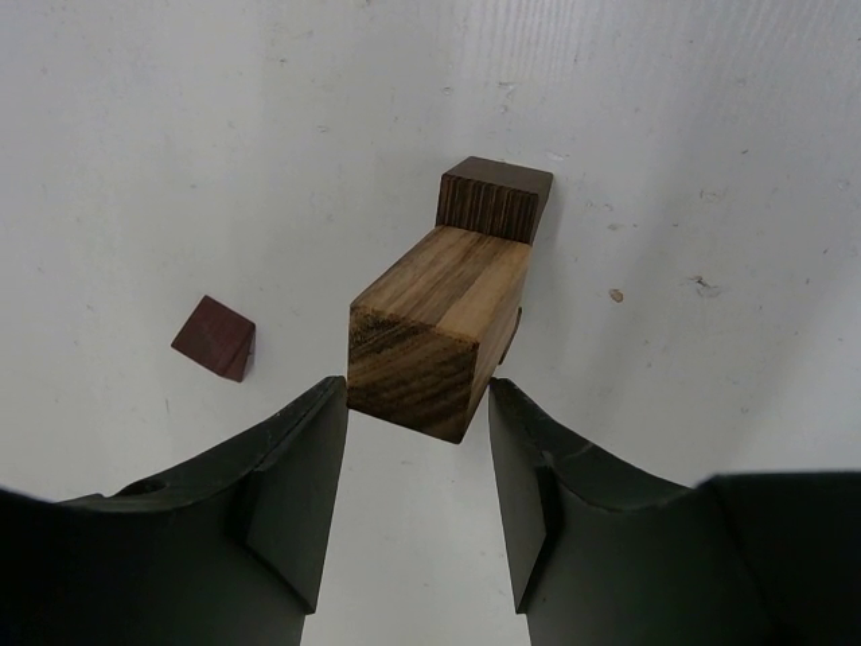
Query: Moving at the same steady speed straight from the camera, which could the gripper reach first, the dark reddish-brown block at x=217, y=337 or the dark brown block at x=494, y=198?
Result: The dark brown block.
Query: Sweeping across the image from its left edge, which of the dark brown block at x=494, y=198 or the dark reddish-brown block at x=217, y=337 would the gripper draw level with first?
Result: The dark reddish-brown block.
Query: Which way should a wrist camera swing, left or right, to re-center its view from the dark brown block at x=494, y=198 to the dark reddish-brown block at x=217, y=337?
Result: Left.
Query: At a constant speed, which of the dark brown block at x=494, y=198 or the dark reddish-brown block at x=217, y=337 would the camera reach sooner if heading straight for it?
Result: The dark brown block.
